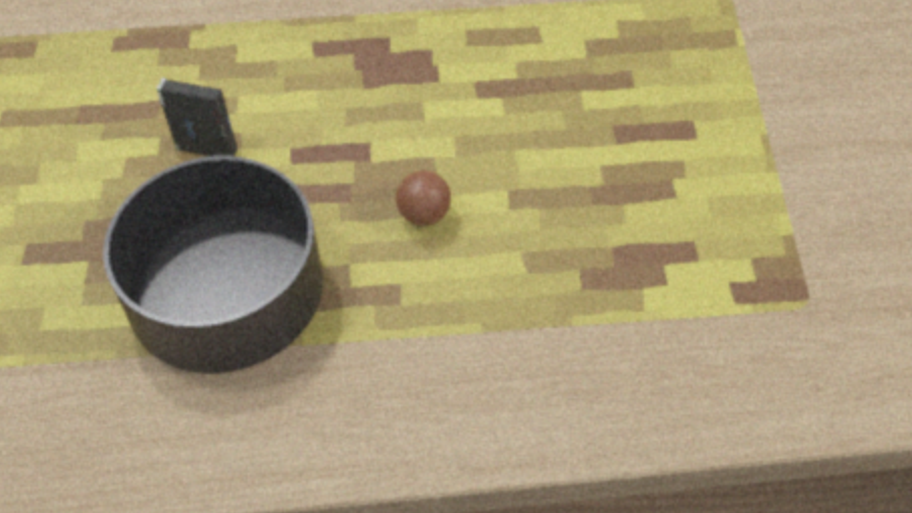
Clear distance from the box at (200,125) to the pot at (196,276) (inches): 1.8
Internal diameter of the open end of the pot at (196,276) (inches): 5.2
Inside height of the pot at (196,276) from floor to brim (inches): 2.2
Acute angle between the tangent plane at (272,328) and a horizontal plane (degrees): 90
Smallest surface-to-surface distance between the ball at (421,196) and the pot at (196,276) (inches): 2.4
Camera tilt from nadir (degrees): 35
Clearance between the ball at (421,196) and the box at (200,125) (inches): 5.3
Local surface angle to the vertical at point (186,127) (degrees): 0
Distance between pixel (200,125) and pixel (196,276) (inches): 4.6
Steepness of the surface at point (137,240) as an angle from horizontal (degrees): 88
